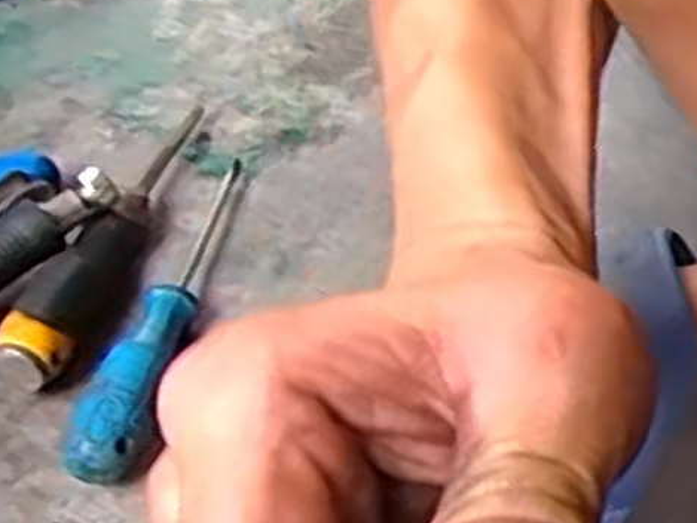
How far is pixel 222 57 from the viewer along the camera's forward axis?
692 millimetres

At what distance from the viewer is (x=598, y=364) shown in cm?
16.4

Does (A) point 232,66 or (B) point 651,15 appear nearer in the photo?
(B) point 651,15

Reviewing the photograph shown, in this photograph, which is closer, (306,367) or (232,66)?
(306,367)

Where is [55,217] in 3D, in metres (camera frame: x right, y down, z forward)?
(-0.122, -0.017, 0.525)

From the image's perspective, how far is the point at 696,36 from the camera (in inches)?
10.76

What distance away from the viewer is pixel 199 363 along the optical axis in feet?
0.582

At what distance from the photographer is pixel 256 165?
0.598 metres

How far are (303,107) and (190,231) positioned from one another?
0.117 metres

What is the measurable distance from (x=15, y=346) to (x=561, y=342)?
35.3cm

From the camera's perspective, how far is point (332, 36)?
69.5 centimetres

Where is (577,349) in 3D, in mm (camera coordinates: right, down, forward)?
(33, 13, 163)

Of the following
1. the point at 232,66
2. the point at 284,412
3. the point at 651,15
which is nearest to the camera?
the point at 284,412

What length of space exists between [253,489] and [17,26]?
2.062ft

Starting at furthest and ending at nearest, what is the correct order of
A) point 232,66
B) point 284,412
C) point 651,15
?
point 232,66 → point 651,15 → point 284,412

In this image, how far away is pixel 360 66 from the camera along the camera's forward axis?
671mm

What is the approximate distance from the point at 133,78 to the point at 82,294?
0.214 meters

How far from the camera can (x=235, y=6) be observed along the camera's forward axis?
739 mm

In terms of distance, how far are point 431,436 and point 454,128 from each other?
0.094 m

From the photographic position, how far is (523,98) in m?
0.265

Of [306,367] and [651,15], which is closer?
[306,367]

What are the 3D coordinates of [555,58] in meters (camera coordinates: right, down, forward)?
(0.050, -0.048, 0.279)
